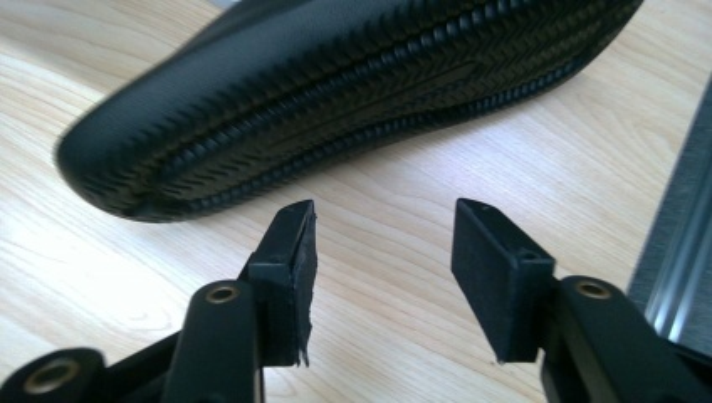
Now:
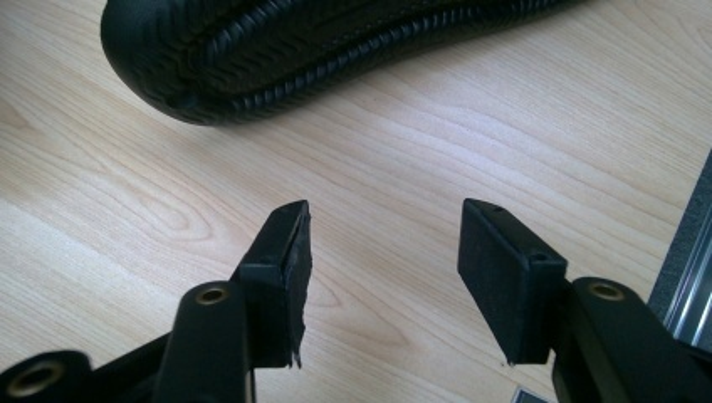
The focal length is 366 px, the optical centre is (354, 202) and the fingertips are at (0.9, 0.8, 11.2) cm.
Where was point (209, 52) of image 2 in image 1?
[162, 174]
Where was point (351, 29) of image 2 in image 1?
[305, 144]
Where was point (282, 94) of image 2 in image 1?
[240, 193]
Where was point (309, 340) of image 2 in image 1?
out of view
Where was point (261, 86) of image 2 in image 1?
[217, 192]
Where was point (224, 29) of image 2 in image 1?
[177, 156]
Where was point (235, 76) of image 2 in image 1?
[190, 188]
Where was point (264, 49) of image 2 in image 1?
[217, 167]
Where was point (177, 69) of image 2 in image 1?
[131, 190]
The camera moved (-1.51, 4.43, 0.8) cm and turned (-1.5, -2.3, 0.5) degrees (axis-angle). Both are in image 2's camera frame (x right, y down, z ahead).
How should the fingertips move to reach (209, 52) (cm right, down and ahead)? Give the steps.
In image 1: (162, 174)
Lens distortion: small
Without the rotation = (162, 174) rotated by (1.5, 2.3, -0.5) degrees = (180, 167)
Shift in y = 167 - 52 = 115 px
Pixels from centre = 167 - 202 = -35 px
Depth = (focal length · move down - pixels from centre · move ahead) / shift = (366 · 4.43 - (-35) · 0.8) / 115 = (1621.38 - (-28)) / 115 = 1649.38 / 115 = 14.3 cm
Right of the camera = (x - centre x) · depth / focal length = (209 - 354) · 14.3 / 366 = -5.7 cm
Down from the camera = (y - centre y) · depth / focal length = (52 - 202) · 14.3 / 366 = -5.9 cm
Offset = (right, down, depth) - fingertips = (-5.7, -5.9, 14.3) - (0.9, 0.8, 11.2) = (-6.6, -6.7, 3.1) cm
Would closing now pinch that exact spot? no
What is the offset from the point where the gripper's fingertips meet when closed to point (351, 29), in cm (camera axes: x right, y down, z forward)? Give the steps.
In image 1: (305, 144)
Lens distortion: small
Without the rotation = (305, 144) rotated by (1.5, 2.3, -0.5) degrees = (319, 135)
Shift in y = 135 - 29 = 106 px
Pixels from centre = 135 - 202 = -67 px
Depth = (focal length · move down - pixels from centre · move ahead) / shift = (366 · 4.43 - (-67) · 0.8) / 106 = (1621.38 - (-53.6)) / 106 = 1674.98 / 106 = 15.8 cm
Right of the camera = (x - centre x) · depth / focal length = (351 - 354) · 15.8 / 366 = -0.1 cm
Down from the camera = (y - centre y) · depth / focal length = (29 - 202) · 15.8 / 366 = -7.5 cm
Offset = (right, down, depth) - fingertips = (-0.1, -7.5, 15.8) - (0.9, 0.8, 11.2) = (-1.0, -8.3, 4.6) cm
Would closing now pinch that exact spot? no
